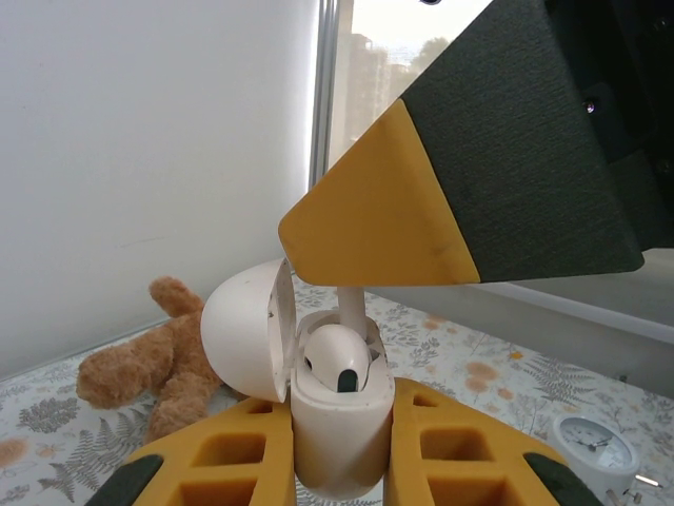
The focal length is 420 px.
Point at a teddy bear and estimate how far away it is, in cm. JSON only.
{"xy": [164, 363], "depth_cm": 46.1}
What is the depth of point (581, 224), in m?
0.07
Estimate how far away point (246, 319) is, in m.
0.08
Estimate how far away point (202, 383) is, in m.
0.47
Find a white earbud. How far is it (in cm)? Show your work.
Position in the image: (335, 352)
Edges: (305, 352), (369, 364)
Apparent span = sqrt((369 - 305)**2 + (364 - 352)**2) = 65 px
True span ~ 1.3 cm
Distance from the camera = focal length * true span / apparent span = 420 * 1.3 / 65 = 8.4 cm
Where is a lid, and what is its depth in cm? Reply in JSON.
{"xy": [249, 331], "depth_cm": 7.6}
